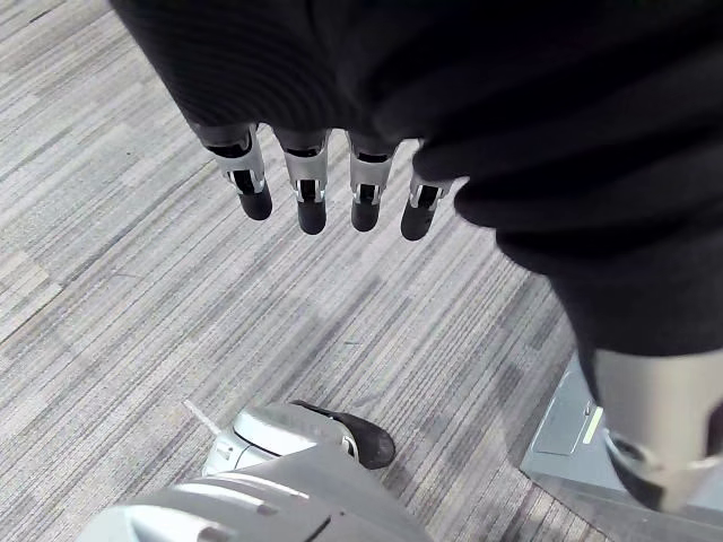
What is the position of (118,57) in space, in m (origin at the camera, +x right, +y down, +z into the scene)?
(-0.590, -0.518, 0.788)

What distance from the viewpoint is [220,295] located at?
2.017ft

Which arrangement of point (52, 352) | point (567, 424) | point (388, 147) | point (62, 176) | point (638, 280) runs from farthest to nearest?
1. point (62, 176)
2. point (52, 352)
3. point (567, 424)
4. point (388, 147)
5. point (638, 280)

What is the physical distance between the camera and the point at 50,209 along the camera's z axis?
2.117 ft

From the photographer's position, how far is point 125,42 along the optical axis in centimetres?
80.6

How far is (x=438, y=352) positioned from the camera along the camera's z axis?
59.9cm

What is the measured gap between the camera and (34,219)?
2.085 ft

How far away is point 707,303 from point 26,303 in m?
0.845

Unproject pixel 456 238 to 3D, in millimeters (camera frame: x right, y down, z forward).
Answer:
(170, -83, 682)

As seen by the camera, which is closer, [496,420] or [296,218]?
[496,420]

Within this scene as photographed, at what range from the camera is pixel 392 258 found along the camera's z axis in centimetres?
65.8

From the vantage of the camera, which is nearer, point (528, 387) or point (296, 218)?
point (528, 387)

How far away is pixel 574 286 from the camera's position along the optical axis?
0.082 m

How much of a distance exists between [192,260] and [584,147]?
679 mm

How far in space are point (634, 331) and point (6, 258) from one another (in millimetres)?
895

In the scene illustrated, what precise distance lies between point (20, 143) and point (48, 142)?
56 millimetres

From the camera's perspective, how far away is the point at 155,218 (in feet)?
2.150
